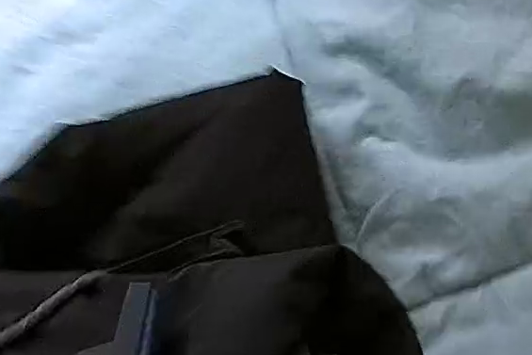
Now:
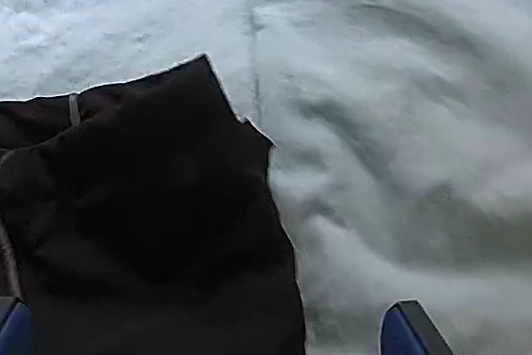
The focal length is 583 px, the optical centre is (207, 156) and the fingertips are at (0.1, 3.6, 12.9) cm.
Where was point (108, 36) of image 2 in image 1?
[151, 40]
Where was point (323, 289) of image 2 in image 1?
[387, 199]
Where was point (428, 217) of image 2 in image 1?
[462, 112]
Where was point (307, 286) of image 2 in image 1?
[372, 200]
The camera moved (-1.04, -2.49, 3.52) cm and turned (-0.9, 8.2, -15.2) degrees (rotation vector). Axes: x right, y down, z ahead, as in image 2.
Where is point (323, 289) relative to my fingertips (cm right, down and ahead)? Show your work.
Match in image 1: (387, 199)
Lens distortion: small
Without the rotation = (387, 199) rotated by (0.9, -8.2, 15.2) degrees = (284, 222)
Disparity in y = 222 - 289 = -67 px
Pixels from centre = 222 - 156 = 66 px
Depth = (focal length * move down - pixels from centre * move ahead) / disparity = (583 * (-2.49) - 66 * 3.52) / (-67) = (-1451.67 - 232.32) / (-67) = -1683.99 / (-67) = 25.1 cm
Right of the camera ~ 5.2 cm
Down from the camera ~ 5.9 cm
Offset = (right, down, depth) - fingertips = (5.2, 5.9, 25.1) - (0.1, 3.6, 12.9) = (5.1, 2.3, 12.2) cm
Between the fingers? no
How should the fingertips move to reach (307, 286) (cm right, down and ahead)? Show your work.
Match in image 1: (372, 200)
Lens distortion: small
Without the rotation = (372, 200) rotated by (0.9, -8.2, 15.2) degrees = (270, 219)
Disparity in y = 219 - 286 = -67 px
Pixels from centre = 219 - 156 = 63 px
Depth = (focal length * move down - pixels from centre * move ahead) / disparity = (583 * (-2.49) - 63 * 3.52) / (-67) = (-1451.67 - 221.76) / (-67) = -1673.43 / (-67) = 25.0 cm
Right of the camera ~ 4.4 cm
Down from the camera ~ 5.7 cm
Offset = (right, down, depth) - fingertips = (4.4, 5.7, 25.0) - (0.1, 3.6, 12.9) = (4.3, 2.1, 12.1) cm
Between the fingers? no
